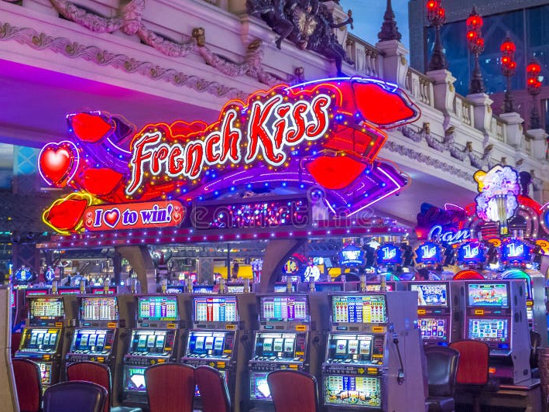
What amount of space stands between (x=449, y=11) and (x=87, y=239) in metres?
20.8

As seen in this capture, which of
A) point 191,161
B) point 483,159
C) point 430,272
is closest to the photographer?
point 191,161

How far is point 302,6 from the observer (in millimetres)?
12394

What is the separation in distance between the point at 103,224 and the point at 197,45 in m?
2.57

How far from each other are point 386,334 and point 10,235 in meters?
16.4

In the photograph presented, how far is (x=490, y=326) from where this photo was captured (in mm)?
9670

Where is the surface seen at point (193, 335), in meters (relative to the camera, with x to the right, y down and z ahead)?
(-0.78, 1.25, 7.83)

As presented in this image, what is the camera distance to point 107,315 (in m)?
8.40

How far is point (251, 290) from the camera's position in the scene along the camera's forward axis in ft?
41.3

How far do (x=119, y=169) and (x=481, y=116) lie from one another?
13555 mm

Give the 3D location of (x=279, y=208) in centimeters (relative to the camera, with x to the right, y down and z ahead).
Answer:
(5, 3, 793)

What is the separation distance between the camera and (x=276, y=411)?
622 cm

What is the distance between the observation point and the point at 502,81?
27.4 metres

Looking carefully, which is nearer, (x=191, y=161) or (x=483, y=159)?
(x=191, y=161)

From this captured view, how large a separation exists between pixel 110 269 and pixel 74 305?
49.8ft

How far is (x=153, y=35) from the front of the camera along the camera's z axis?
30.8 feet

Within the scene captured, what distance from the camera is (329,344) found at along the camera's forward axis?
698cm

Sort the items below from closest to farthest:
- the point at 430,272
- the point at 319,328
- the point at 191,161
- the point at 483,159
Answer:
the point at 319,328
the point at 191,161
the point at 430,272
the point at 483,159

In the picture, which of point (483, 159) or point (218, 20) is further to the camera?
point (483, 159)

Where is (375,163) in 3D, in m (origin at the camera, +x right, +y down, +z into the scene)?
(1.02, -0.43, 8.17)

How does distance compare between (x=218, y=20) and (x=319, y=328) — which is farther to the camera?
(x=218, y=20)

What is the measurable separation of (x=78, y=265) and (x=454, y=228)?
11.9 metres

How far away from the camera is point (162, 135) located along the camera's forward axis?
31.2 ft
